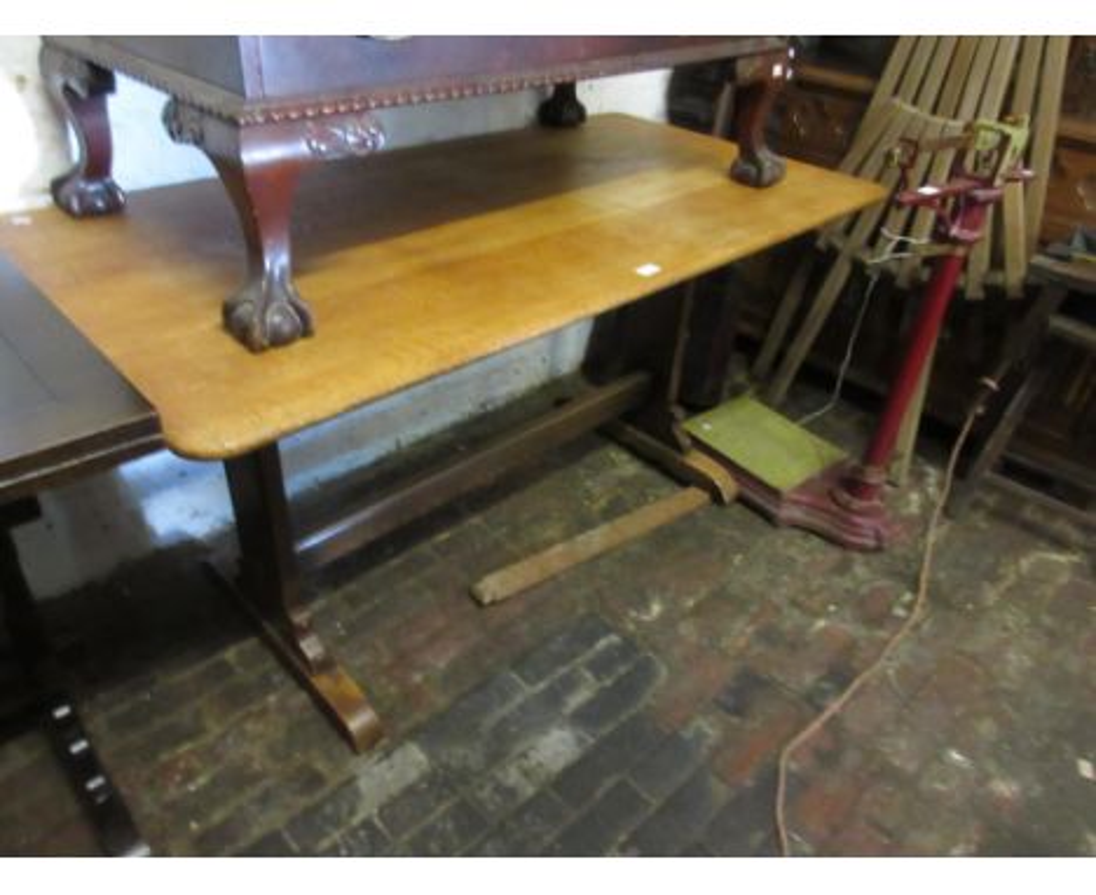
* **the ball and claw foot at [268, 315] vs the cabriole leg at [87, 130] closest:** the ball and claw foot
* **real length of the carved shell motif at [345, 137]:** 0.09 m
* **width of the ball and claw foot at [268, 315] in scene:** 0.11 m
